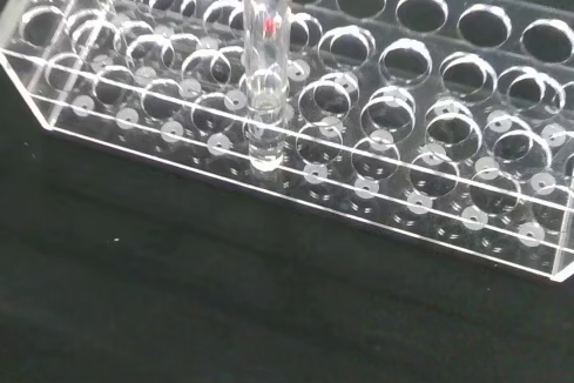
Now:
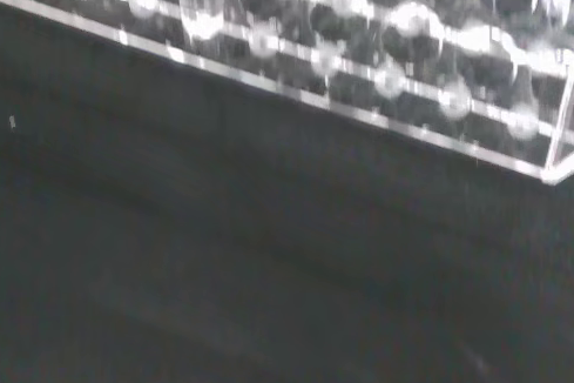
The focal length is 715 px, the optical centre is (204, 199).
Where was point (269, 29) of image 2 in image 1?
[319, 166]
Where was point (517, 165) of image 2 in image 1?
[528, 268]
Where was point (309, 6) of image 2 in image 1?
[350, 152]
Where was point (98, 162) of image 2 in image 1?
[185, 272]
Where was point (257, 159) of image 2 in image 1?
[313, 267]
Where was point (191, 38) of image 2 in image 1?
[257, 171]
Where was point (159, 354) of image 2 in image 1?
out of view
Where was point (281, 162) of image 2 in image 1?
[333, 270]
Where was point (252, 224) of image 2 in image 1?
[312, 322]
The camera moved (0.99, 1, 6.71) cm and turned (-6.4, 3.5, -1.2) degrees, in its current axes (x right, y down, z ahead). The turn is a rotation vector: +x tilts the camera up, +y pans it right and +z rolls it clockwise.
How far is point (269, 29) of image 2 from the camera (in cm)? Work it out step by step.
In image 1: (319, 166)
Lens distortion: small
Corrected for the turn = (319, 166) rotated by (6.4, -3.5, 1.2) degrees = (277, 88)
Disparity in y = 88 - 29 = 59 px
Pixels from centre = 88 - 199 = -111 px
Depth = (focal length * move down - pixels from centre * move ahead) / disparity = (715 * 1 - (-111) * 6.71) / 59 = (715 - (-744.81)) / 59 = 1459.81 / 59 = 24.7 cm
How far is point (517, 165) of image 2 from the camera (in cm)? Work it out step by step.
In image 1: (528, 268)
Lens distortion: small
Corrected for the turn = (528, 268) rotated by (6.4, -3.5, 1.2) degrees = (475, 193)
Disparity in x = 475 - 517 = -42 px
Pixels from centre = 475 - 204 = 271 px
Depth = (focal length * move right - pixels from centre * move ahead) / disparity = (715 * 0.99 - 271 * 6.71) / (-42) = (707.85 - 1818.41) / (-42) = -1110.56 / (-42) = 26.4 cm
